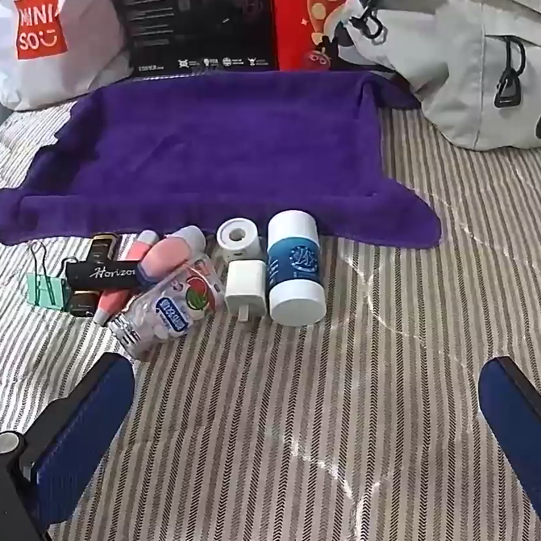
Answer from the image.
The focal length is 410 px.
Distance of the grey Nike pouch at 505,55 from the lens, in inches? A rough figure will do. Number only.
12
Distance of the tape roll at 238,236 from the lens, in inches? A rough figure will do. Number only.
11
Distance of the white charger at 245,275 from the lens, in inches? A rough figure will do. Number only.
10
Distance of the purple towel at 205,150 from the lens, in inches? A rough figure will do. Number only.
15
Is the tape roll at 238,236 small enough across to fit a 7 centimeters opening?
Yes
